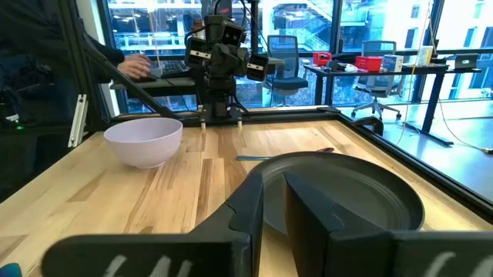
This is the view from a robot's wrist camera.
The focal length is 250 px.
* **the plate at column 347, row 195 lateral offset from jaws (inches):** 5.7 to the right
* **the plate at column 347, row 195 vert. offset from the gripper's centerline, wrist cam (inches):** 6.9 down
